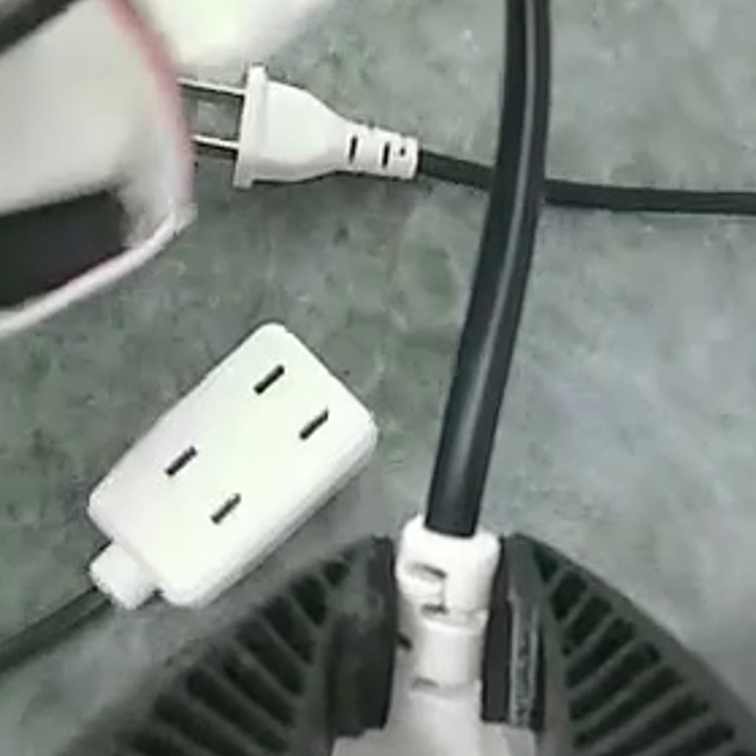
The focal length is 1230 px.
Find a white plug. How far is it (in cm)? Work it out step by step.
Location: (264, 443)
Endpoints: (105, 590), (332, 376)
Size in pixels = sqrt((332 - 105)^2 + (590 - 376)^2) = 312 px
Physical size ≈ 5.8 cm
Depth = focal length * physical size / size in pixels = 1230 * 5.8 / 312 = 22.9 cm
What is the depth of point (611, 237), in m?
0.305
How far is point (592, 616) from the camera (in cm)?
11.7
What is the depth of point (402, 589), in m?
0.124
